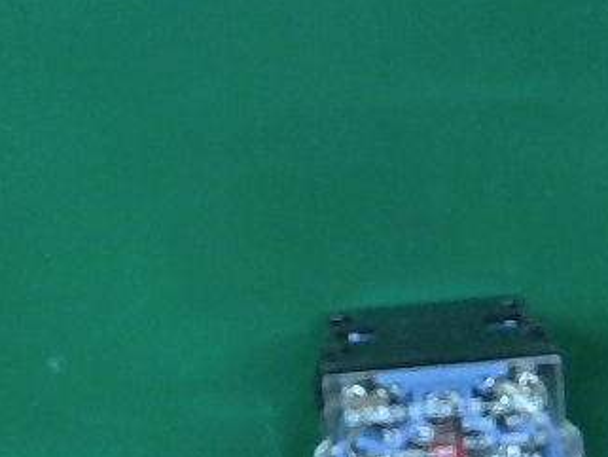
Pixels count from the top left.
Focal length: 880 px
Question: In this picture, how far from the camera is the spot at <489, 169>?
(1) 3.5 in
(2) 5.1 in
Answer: (2)

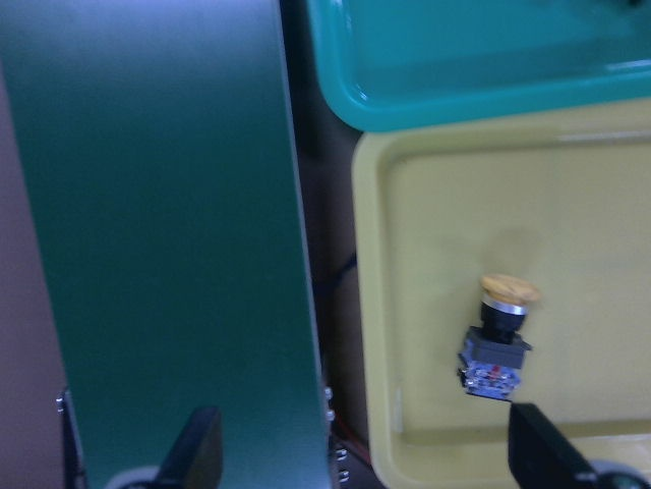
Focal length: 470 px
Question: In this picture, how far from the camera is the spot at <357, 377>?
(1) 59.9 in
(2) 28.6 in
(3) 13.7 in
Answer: (3)

